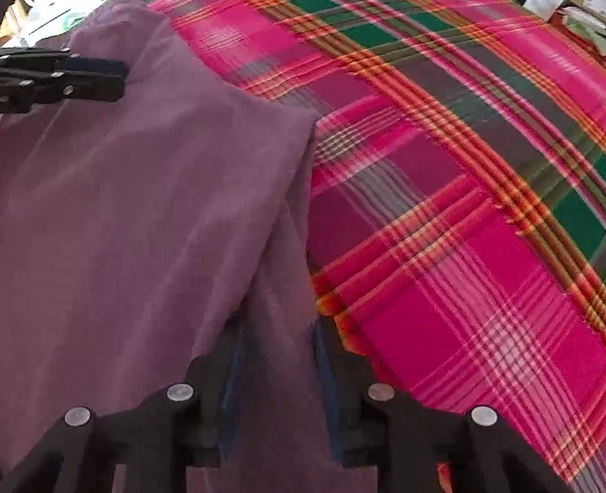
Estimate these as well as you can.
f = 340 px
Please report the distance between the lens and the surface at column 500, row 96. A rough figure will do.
I'd estimate 0.20 m.
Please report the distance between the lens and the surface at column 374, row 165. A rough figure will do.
I'd estimate 0.17 m.
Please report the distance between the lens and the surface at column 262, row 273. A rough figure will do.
I'd estimate 0.13 m.
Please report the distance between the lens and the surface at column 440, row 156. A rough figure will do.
I'd estimate 0.18 m.
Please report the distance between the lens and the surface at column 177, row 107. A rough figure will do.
I'd estimate 0.17 m.
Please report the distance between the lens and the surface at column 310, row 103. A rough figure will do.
I'd estimate 0.20 m.
